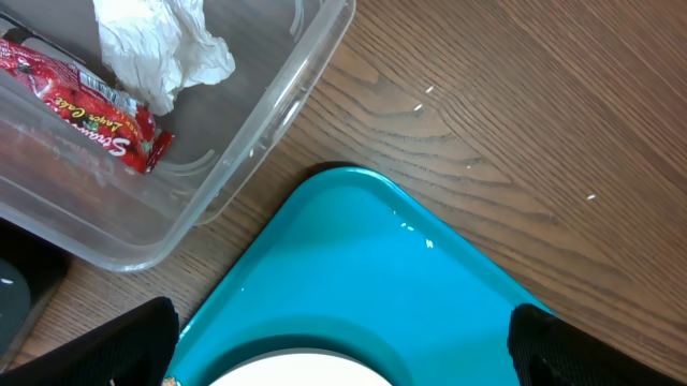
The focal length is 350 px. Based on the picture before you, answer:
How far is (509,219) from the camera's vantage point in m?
0.272

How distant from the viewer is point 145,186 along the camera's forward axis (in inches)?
8.91

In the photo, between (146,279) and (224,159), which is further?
(146,279)

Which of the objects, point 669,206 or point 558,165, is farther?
point 669,206

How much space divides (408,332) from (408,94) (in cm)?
18.2

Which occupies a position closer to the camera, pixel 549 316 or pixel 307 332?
pixel 549 316

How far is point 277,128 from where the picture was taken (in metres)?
0.234

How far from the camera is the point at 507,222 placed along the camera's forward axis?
272 mm

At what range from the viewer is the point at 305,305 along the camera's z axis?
10.18 inches

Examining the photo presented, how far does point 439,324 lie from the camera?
27.7 centimetres

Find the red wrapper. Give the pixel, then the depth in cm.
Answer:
(82, 102), 18.9 cm

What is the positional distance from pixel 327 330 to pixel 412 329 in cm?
6.7

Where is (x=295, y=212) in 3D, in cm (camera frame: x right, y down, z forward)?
(-3.4, 1.3, 24.4)

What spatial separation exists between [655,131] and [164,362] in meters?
0.364

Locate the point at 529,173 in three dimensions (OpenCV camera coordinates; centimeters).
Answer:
(14.3, -1.6, 26.8)

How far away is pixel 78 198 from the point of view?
22.1 cm

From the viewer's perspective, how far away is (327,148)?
243 mm

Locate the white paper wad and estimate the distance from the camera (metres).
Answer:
(161, 48), 0.177 metres

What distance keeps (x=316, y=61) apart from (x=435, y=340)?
0.755 ft
